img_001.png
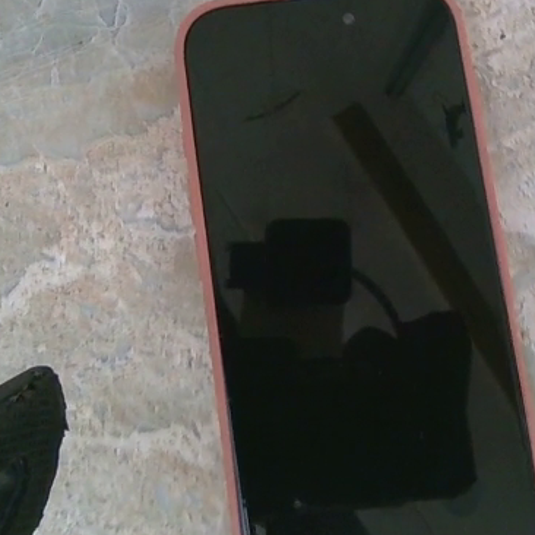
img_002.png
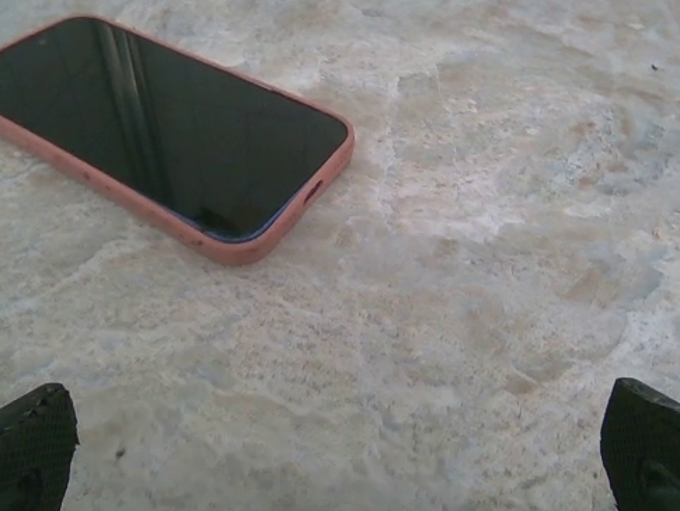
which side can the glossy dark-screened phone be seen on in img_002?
left
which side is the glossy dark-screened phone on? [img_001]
right
